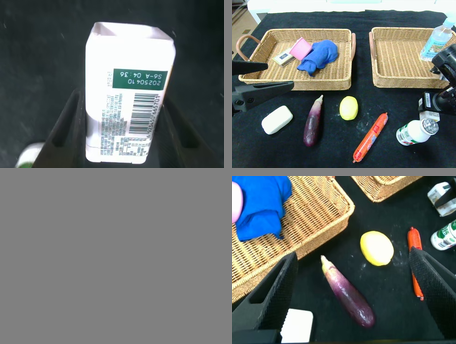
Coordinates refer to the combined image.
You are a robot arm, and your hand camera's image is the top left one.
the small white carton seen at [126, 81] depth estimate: 9cm
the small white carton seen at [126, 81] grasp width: 4cm
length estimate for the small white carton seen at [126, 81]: 9cm
